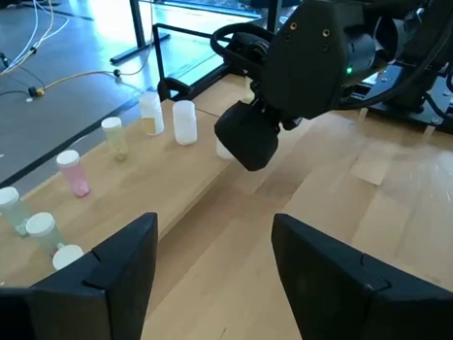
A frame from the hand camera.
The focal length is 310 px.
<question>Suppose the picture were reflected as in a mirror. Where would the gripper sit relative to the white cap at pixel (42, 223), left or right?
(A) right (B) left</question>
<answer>B</answer>
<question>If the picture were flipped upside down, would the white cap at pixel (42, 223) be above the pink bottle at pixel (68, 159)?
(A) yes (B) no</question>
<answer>A</answer>
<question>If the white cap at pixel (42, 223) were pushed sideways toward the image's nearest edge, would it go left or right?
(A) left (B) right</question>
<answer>A</answer>
